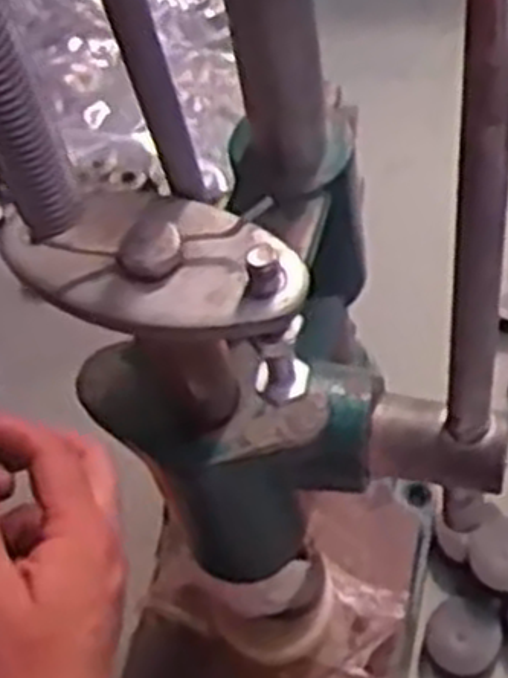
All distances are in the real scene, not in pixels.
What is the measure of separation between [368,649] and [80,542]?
126mm

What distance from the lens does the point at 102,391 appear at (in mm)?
340

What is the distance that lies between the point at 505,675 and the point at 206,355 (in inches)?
10.32

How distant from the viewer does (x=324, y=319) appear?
17.19 inches

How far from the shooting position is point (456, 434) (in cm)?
35.4

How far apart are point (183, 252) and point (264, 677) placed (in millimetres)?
265

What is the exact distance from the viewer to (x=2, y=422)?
0.500 m

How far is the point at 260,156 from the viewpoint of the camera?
0.374 metres

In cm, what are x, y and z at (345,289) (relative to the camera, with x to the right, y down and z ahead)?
(3.6, -2.0, 43.9)

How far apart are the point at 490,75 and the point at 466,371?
10.7 centimetres

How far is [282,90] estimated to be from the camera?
0.352 m

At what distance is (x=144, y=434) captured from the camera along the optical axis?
0.339 metres

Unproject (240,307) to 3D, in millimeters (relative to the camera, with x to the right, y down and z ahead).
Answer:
(-3, -7, 263)

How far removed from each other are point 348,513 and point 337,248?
136 millimetres

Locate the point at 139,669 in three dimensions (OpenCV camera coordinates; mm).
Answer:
(-46, 137, 499)

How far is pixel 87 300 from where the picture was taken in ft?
0.887

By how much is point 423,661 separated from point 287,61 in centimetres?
28.3

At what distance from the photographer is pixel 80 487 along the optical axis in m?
0.480

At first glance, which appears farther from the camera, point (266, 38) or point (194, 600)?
point (194, 600)
